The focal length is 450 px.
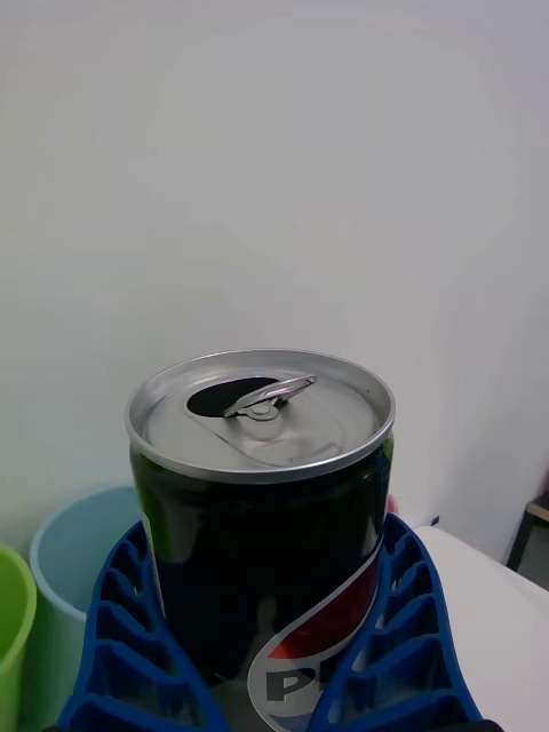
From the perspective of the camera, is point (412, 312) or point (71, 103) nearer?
point (71, 103)

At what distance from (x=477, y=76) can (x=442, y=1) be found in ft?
0.34

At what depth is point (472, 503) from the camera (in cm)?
98.4

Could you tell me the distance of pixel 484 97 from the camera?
0.55 meters

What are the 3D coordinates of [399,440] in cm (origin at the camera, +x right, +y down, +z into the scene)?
(19.5, 11.1, 69.0)

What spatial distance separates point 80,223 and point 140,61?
11.6 centimetres

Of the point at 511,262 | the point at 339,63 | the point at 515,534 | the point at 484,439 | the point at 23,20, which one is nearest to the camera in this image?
the point at 23,20

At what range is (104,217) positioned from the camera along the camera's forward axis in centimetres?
31.8

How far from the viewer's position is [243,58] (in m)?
0.34

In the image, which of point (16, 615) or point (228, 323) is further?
point (228, 323)

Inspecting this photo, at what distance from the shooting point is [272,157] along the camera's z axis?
391 millimetres

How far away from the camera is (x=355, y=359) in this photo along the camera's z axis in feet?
1.82

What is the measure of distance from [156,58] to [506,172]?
533 mm

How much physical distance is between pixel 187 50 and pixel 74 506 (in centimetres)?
34.4

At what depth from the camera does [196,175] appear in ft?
1.16

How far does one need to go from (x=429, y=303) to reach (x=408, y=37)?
31.0 centimetres

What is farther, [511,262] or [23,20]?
[511,262]

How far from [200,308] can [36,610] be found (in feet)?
0.81

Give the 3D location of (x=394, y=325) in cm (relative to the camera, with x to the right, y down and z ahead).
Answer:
(15.8, -5.6, 58.5)

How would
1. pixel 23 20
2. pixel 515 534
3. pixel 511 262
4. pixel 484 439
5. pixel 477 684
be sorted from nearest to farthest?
pixel 23 20
pixel 477 684
pixel 511 262
pixel 484 439
pixel 515 534

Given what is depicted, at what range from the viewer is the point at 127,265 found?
34.0cm

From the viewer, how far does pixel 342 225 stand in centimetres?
47.0

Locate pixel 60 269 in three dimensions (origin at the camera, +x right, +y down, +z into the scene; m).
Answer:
(-0.147, -0.069, 0.310)
